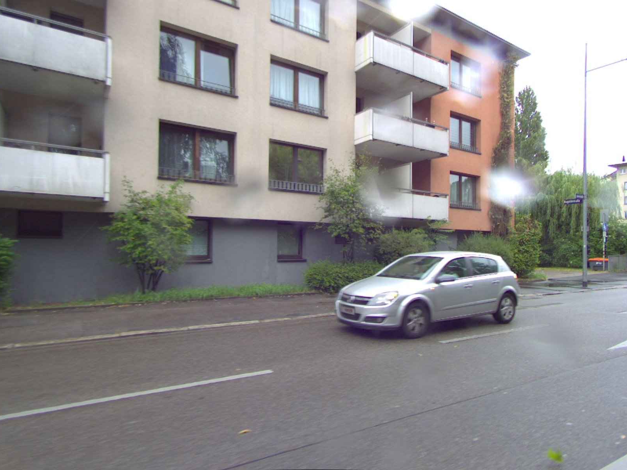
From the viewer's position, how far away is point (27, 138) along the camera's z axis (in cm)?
1030

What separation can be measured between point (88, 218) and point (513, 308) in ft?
35.3

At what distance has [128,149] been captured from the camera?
10707mm

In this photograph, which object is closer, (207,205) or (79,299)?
(79,299)

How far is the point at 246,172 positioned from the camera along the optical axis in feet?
41.3

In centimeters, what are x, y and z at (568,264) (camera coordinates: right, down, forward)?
(1842, 205, 2766)

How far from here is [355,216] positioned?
537 inches

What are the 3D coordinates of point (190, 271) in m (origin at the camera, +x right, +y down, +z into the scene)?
(-3.80, 1.08, 11.95)

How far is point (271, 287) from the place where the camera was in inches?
461

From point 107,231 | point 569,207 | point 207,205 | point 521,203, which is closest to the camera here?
point 107,231

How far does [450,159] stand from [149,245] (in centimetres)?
1416

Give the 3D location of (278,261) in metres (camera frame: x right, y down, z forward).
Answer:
(-1.23, 0.88, 13.67)

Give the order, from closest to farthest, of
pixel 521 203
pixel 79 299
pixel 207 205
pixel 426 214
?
1. pixel 79 299
2. pixel 207 205
3. pixel 426 214
4. pixel 521 203

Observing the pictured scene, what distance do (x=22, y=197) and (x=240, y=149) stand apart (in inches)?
231

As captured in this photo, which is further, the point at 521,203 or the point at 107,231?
the point at 521,203

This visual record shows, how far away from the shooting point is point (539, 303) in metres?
10.2

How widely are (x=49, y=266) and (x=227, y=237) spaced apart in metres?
4.79

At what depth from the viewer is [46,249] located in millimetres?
9975

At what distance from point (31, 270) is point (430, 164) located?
15.1 metres

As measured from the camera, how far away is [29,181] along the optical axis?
873 cm

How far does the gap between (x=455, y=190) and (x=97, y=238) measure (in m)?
15.6

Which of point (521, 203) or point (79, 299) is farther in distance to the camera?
point (521, 203)

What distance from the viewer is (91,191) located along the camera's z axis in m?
9.40
